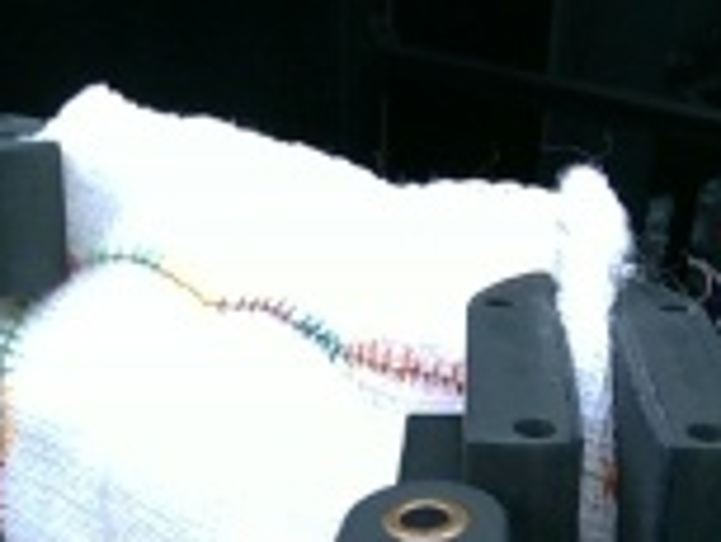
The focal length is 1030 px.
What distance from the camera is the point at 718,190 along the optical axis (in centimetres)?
189.2

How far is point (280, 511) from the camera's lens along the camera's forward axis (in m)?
0.13

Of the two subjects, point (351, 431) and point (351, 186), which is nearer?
point (351, 431)

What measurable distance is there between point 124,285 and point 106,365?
13mm

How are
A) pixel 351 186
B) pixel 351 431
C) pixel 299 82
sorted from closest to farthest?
1. pixel 351 431
2. pixel 351 186
3. pixel 299 82

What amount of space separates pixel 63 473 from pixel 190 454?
2.1 cm

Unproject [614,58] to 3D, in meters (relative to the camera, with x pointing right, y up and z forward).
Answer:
(0.377, 0.312, 1.493)

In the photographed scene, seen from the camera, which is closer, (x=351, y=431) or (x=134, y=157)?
(x=351, y=431)

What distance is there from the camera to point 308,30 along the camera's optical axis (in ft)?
5.00

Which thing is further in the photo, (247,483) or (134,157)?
(134,157)

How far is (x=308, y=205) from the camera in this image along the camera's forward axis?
0.15 metres

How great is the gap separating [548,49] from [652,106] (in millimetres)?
280

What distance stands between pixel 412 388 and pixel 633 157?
1.47m

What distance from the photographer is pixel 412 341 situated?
0.427 ft

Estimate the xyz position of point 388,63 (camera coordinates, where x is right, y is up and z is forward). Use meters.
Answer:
(0.046, 0.296, 1.498)

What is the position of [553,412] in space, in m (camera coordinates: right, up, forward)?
(0.016, -0.011, 0.081)

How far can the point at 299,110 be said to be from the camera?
1.55 meters

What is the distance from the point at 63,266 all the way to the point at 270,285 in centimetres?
3.6

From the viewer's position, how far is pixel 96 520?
0.475 feet

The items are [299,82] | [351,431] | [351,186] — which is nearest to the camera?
[351,431]

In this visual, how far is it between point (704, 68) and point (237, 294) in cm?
192.5

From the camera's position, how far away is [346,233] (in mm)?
147

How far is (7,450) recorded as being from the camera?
0.16 metres
